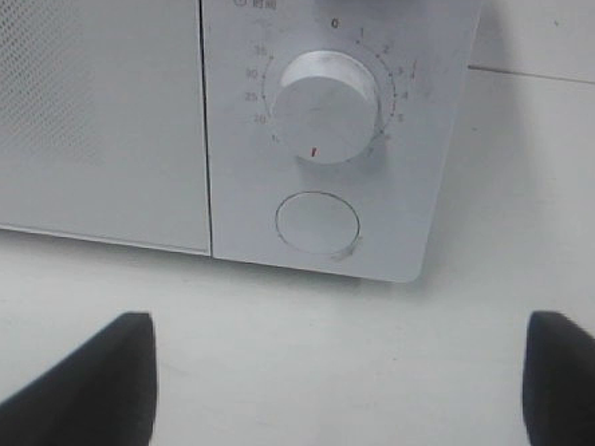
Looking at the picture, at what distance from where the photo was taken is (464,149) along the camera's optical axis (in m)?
0.407

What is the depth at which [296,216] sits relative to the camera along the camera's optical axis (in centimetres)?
27.9

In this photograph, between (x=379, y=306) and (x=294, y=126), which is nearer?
(x=294, y=126)

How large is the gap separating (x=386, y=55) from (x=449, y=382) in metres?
0.139

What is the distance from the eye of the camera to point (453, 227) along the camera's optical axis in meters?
0.352

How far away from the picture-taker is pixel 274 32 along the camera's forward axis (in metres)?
0.228

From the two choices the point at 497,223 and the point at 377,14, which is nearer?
the point at 377,14

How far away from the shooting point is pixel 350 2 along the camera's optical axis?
216mm

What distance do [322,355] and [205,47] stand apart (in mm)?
135

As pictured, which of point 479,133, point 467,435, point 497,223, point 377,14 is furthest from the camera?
point 479,133

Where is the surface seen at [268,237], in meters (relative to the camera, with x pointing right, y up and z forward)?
(-0.012, -0.006, 0.290)

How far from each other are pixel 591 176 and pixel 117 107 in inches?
11.09

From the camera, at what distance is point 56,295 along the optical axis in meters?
0.304

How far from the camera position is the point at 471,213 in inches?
14.24

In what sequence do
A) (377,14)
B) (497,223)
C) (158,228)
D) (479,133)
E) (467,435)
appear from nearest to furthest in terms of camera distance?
(377,14), (467,435), (158,228), (497,223), (479,133)

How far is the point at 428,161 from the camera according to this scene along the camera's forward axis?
0.252 metres

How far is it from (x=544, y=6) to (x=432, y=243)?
0.352m

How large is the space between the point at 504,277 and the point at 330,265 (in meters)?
0.093

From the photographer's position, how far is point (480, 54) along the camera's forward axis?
503 mm

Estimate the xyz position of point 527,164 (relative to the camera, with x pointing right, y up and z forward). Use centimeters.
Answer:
(14.1, 3.6, 40.1)

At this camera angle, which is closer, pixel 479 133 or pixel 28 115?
pixel 28 115

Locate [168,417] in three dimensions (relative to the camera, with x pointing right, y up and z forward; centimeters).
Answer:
(-4.8, -7.3, 26.3)

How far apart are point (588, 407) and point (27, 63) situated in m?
0.231
